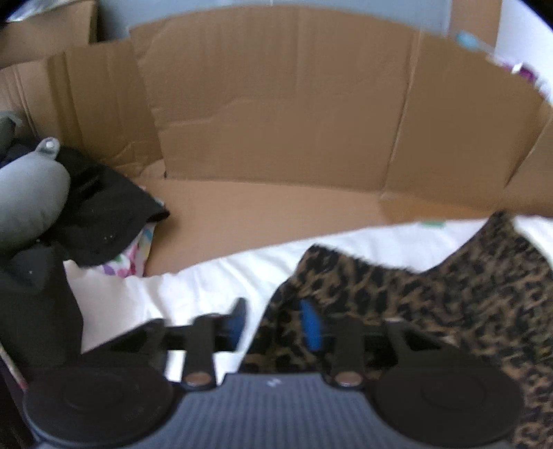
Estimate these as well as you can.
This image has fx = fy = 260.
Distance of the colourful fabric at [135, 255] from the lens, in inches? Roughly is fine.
~9 inches
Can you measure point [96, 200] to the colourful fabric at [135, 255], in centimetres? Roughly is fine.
~8 centimetres
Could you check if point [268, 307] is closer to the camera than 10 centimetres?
no
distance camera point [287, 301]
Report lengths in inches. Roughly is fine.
~7 inches
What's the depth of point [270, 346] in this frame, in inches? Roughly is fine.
~6 inches
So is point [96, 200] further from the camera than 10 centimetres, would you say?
yes
